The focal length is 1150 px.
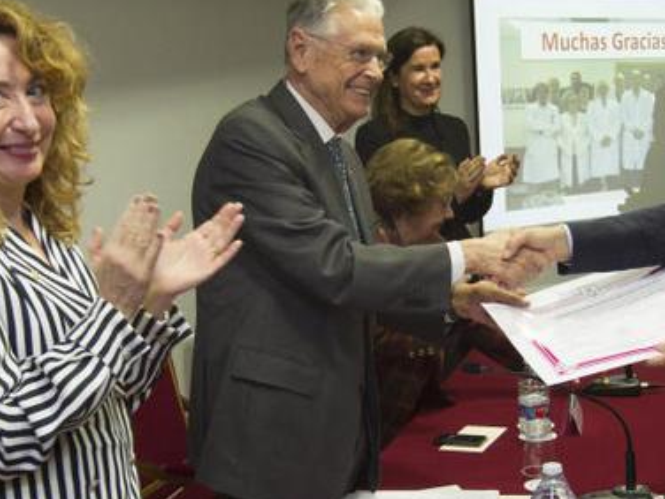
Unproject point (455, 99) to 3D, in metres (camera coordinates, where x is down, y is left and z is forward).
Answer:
(-0.73, -0.60, 5.63)

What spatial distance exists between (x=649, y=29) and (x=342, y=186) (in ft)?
14.2

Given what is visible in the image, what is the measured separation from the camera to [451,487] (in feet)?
7.51

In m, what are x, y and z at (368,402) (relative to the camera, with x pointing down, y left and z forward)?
(0.32, -0.08, 2.40)

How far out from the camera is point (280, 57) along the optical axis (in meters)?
5.61

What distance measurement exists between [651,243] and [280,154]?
2.66 feet

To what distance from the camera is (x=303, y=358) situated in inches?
88.8

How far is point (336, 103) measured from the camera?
2.40 meters

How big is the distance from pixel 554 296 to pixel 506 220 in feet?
12.0

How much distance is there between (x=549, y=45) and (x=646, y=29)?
2.43ft

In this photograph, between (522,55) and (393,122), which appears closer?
(393,122)

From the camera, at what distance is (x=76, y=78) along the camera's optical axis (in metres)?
1.89

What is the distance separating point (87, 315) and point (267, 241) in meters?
0.64

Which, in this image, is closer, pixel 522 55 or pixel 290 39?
pixel 290 39

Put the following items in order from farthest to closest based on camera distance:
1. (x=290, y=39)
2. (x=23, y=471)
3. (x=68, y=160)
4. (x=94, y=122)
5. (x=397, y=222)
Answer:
1. (x=94, y=122)
2. (x=397, y=222)
3. (x=290, y=39)
4. (x=68, y=160)
5. (x=23, y=471)

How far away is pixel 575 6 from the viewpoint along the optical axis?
6.01 m

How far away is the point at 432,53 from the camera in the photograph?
14.1 feet

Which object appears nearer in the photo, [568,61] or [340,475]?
[340,475]

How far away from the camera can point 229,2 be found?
5088 mm

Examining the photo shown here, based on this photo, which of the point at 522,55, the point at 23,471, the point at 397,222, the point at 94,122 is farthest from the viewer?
the point at 522,55

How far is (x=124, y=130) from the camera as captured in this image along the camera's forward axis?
427 centimetres

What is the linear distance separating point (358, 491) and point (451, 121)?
8.38ft

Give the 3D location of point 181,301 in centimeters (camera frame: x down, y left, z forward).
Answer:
(21, 61, 470)
